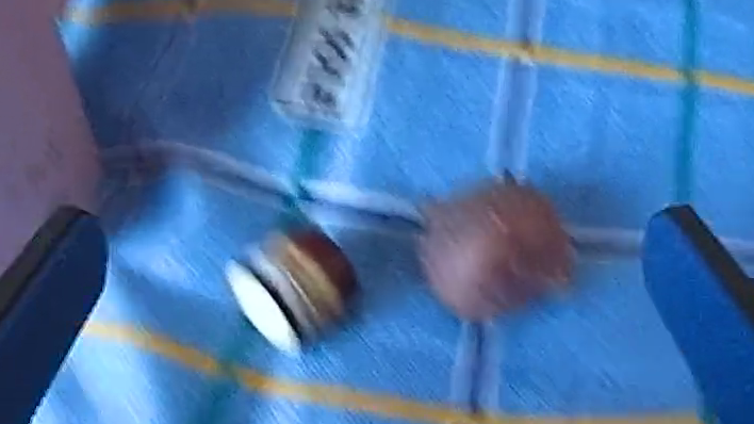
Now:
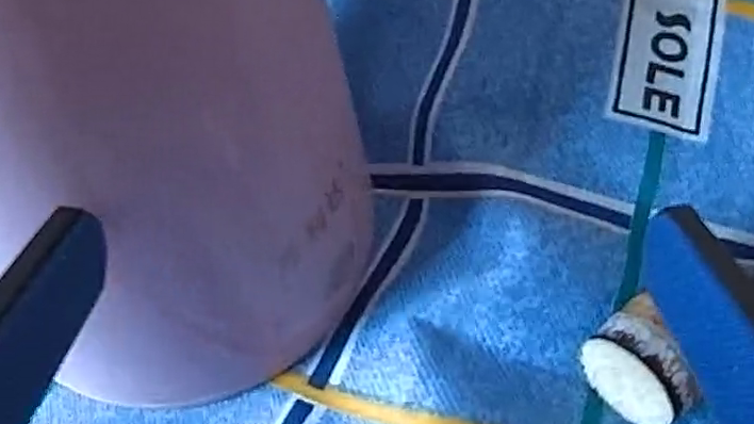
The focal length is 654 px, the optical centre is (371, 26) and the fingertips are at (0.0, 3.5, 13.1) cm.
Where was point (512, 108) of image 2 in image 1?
[199, 103]
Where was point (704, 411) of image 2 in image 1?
[333, 338]
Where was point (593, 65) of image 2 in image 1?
[266, 70]
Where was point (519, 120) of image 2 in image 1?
[203, 112]
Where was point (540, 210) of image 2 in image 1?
[213, 179]
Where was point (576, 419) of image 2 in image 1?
[230, 336]
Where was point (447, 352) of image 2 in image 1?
[136, 283]
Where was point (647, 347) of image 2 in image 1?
[274, 282]
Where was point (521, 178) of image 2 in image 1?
[202, 155]
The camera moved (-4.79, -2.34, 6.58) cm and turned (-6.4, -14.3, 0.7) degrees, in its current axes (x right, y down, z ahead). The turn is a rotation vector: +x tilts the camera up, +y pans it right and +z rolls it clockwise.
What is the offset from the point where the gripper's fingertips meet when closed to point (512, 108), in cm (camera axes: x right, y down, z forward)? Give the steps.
Match in image 1: (199, 103)
Lens distortion: small
With the camera's turn undone = (199, 103) rotated by (6.4, 14.3, -0.7) degrees = (367, 29)
Shift in x = 367 − 512 = -145 px
Pixels from centre = 367 − 371 = -4 px
Depth = (focal length × move right − pixels from centre × move ahead) / shift = (654 × (-4.79) − (-4) × 6.58) / (-145) = (-3132.66 − (-26.32)) / (-145) = -3106.34 / (-145) = 21.4 cm
Right of the camera = (x − centre x) × depth / focal length = (512 − 371) × 21.4 / 654 = 4.6 cm
Down from the camera = (y − centre y) × depth / focal length = (108 − 26) × 21.4 / 654 = 2.7 cm
Offset = (right, down, depth) − fingertips = (4.6, 2.7, 21.4) − (0.0, 3.5, 13.1) = (4.6, -0.8, 8.3) cm
Between the fingers? no
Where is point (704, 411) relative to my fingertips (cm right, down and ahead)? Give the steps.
Match in image 1: (333, 338)
Lens distortion: too large to triangulate
Depth ≈ 13.2 cm
Right of the camera ≈ 8.7 cm
Down from the camera ≈ 10.0 cm
Offset = (right, down, depth) − fingertips = (8.7, 10.0, 13.2) − (0.0, 3.5, 13.1) = (8.7, 6.5, 0.1) cm
Between the fingers? no
